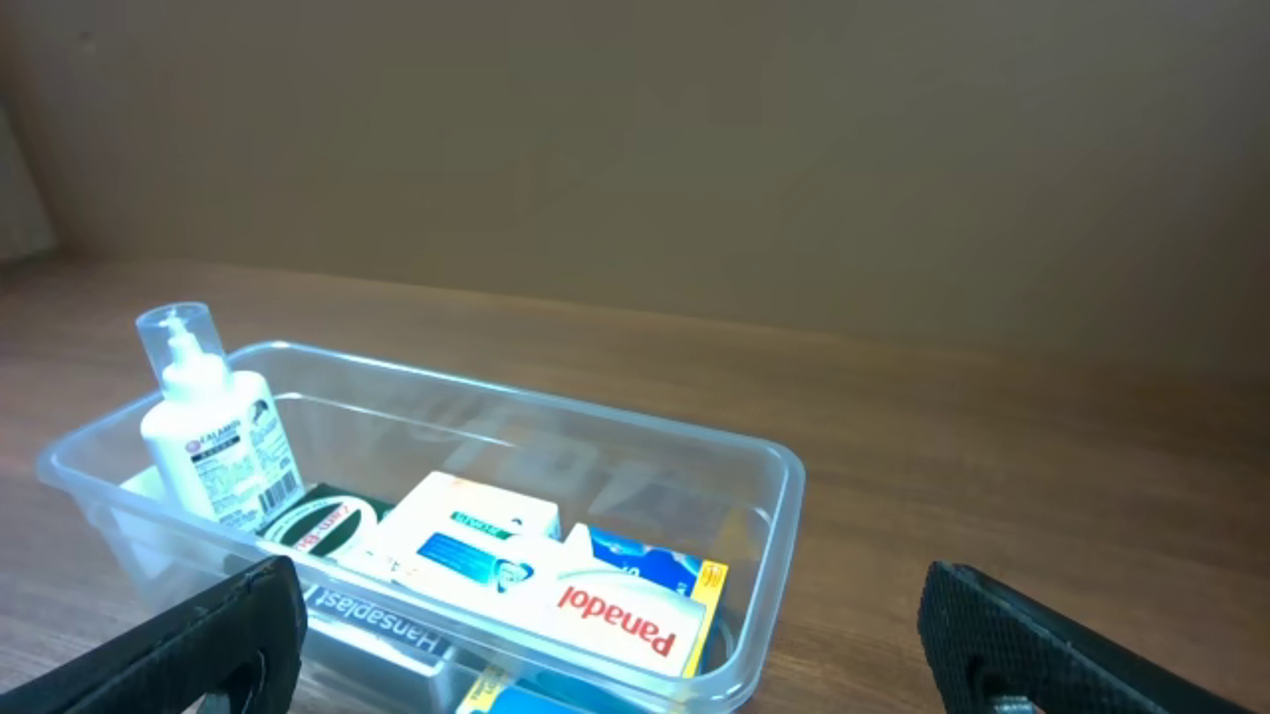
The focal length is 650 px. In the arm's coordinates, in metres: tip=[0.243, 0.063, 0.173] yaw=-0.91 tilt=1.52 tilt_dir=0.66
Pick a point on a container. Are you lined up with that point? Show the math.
Container: at (689, 486)
Spot straight below the gripper: below the picture
Offset right in the picture ≈ 0.028 m
Offset up in the picture ≈ 0.175 m
Picture right, in the arm's axes = (cos(yaw), sin(yaw)) = (cos(-0.91), sin(-0.91)) = (0.614, -0.790)
Picture up, in the arm's axes = (-sin(yaw), cos(yaw)) = (0.790, 0.614)
Move = offset right × picture right + offset up × picture up = 0.028 × (0.614, -0.790) + 0.175 × (0.790, 0.614) = (0.155, 0.085) m
Goal = tip + move = (0.243, 0.063) + (0.155, 0.085) = (0.398, 0.148) m
Distance to move = √(0.155² + 0.085²) = 0.177 m
Lined up (within 0.02 m)? 0.177 ≥ 0.02, so no
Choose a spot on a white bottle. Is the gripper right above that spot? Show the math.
White bottle: at (213, 435)
Spot straight below the gripper: below the picture
Offset right in the picture ≈ -0.202 m
Offset up in the picture ≈ 0.187 m
Picture right, in the arm's axes = (cos(yaw), sin(yaw)) = (cos(-0.91), sin(-0.91)) = (0.614, -0.790)
Picture up, in the arm's axes = (-sin(yaw), cos(yaw)) = (0.790, 0.614)
Move = offset right × picture right + offset up × picture up = -0.202 × (0.614, -0.790) + 0.187 × (0.790, 0.614) = (0.024, 0.274) m
Goal = tip + move = (0.243, 0.063) + (0.024, 0.274) = (0.267, 0.337) m
Distance to move = √(0.024² + 0.274²) = 0.275 m
Lined up (within 0.02 m)? 0.275 ≥ 0.02, so no
